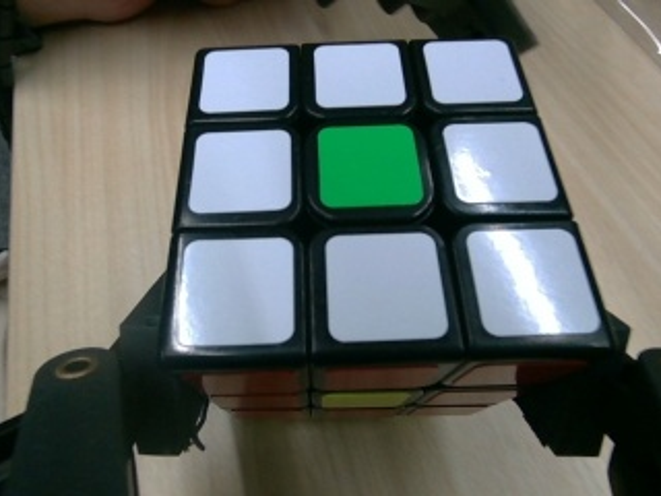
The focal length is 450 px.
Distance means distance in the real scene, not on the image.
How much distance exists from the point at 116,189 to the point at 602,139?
0.17 meters

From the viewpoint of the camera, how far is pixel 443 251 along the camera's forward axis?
0.05 m

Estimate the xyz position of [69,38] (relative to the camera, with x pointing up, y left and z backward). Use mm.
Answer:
(89, 111, -185)

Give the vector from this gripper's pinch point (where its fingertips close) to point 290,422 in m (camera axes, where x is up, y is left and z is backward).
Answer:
(-0.040, 0.015, -0.006)

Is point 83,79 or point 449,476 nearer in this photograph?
point 449,476

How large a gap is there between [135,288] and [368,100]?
10.1 centimetres

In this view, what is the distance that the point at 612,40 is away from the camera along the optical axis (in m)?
0.19

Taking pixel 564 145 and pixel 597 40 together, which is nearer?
pixel 564 145

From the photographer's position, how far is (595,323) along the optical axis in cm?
5.1

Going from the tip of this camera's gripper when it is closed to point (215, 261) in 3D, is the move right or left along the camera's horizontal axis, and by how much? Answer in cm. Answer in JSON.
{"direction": "left", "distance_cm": 1.8}

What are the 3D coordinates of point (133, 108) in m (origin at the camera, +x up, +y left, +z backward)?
(0.053, 0.075, -0.167)

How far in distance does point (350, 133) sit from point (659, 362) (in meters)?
0.05

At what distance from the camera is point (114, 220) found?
5.68 inches

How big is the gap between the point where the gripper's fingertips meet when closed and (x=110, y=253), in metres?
0.08

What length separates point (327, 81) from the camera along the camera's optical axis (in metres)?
0.07

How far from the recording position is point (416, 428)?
11.9 centimetres

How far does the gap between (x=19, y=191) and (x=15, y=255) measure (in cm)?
2.5

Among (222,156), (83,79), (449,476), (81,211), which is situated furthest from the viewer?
(83,79)

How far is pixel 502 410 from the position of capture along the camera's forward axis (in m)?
0.12

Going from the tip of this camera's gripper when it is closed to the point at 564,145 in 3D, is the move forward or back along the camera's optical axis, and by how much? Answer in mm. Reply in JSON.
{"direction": "forward", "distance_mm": 52}

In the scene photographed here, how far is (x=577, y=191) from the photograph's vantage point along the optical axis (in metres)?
0.16

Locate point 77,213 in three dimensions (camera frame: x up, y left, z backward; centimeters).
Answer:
(1.1, 8.4, -14.5)

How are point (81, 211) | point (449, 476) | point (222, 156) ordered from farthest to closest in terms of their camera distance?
point (81, 211), point (449, 476), point (222, 156)

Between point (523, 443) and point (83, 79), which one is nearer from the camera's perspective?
point (523, 443)

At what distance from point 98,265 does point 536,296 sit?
12.8cm

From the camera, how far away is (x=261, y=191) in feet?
0.19

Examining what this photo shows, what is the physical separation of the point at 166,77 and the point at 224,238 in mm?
148
